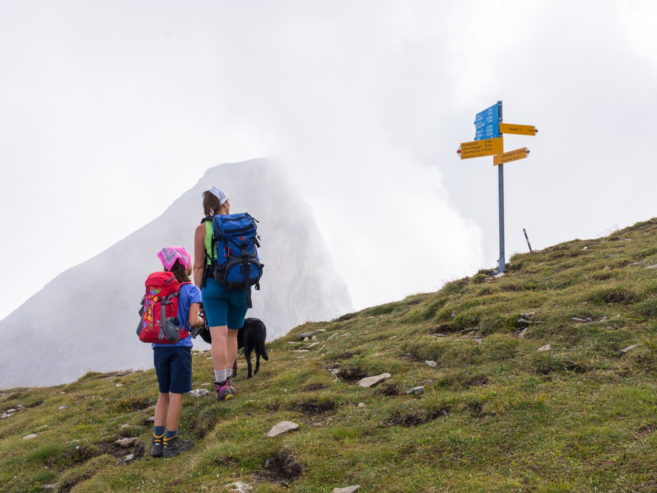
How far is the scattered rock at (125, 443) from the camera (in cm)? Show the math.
Endpoints: (114, 443), (136, 441)
Real span ≈ 33.2 cm
Apparent span = √((136 − 114)² + (443 − 441)²) = 22 px
Focal length ≈ 400 px
Distance from the camera = focal length × real span ÷ apparent span = 400 × 33.2 ÷ 22 = 603.6 cm
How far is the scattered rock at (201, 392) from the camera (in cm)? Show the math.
Endpoints: (190, 395), (209, 390)
Real span ≈ 38.2 cm
Apparent span = √((209 − 190)² + (395 − 390)²) = 20 px
Distance from the camera = focal length × real span ÷ apparent span = 400 × 38.2 ÷ 20 = 764.0 cm
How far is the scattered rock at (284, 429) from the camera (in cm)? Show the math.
Endpoints: (266, 436), (298, 424)
Real span ≈ 40.5 cm
Apparent span = √((298 − 266)² + (436 − 424)²) = 34 px
Distance from the camera = focal length × real span ÷ apparent span = 400 × 40.5 ÷ 34 = 476.5 cm
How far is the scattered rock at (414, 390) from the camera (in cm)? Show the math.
Endpoints: (404, 393), (424, 389)
Real span ≈ 26.6 cm
Apparent span = √((424 − 404)² + (393 − 389)²) = 20 px
Distance from the camera = focal length × real span ÷ apparent span = 400 × 26.6 ÷ 20 = 532.0 cm
